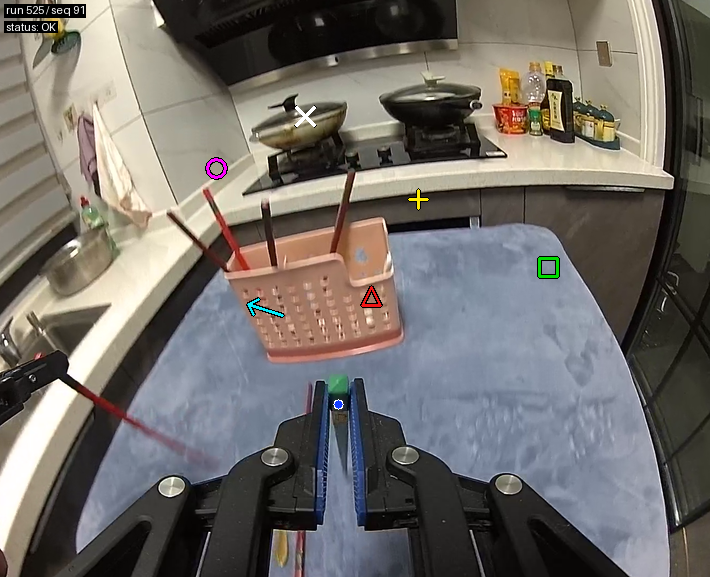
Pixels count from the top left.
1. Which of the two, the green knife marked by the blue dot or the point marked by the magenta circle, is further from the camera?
point marked by the magenta circle
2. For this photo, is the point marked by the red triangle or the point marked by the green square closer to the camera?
point marked by the red triangle
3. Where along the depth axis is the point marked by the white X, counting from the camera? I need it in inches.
35
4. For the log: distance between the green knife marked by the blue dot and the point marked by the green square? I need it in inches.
19
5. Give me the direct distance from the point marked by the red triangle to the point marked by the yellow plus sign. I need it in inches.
19
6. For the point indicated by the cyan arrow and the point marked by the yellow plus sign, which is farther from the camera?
point marked by the yellow plus sign
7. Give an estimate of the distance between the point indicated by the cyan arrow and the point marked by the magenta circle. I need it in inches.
35
